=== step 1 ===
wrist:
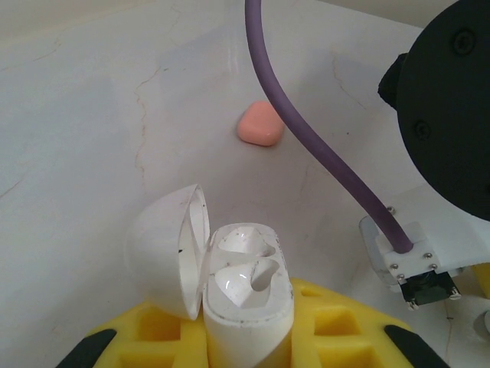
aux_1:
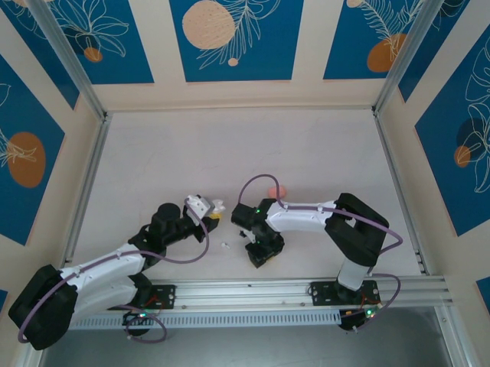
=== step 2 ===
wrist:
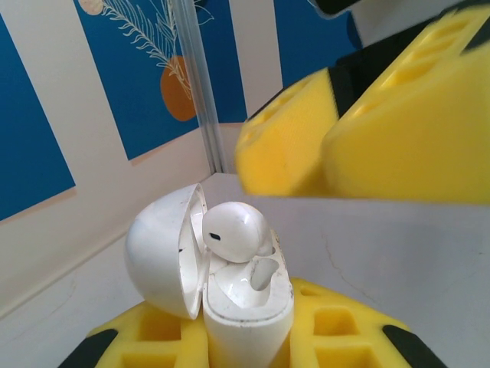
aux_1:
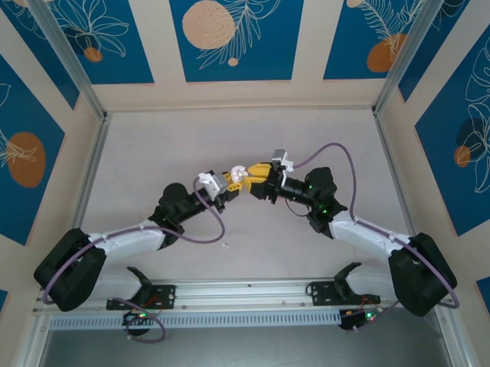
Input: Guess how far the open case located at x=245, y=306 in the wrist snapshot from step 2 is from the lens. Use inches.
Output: 2.5
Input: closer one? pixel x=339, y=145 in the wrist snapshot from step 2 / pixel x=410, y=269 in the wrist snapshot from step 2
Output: pixel x=339, y=145 in the wrist snapshot from step 2
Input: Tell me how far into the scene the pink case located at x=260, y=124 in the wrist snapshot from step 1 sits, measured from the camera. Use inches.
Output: 12.0
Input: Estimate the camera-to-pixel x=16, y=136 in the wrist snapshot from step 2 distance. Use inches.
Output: 18.7
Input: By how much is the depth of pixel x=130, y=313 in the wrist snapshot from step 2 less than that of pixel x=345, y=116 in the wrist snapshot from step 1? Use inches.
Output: 11.2
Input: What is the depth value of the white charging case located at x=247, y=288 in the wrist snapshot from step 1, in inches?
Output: 2.8
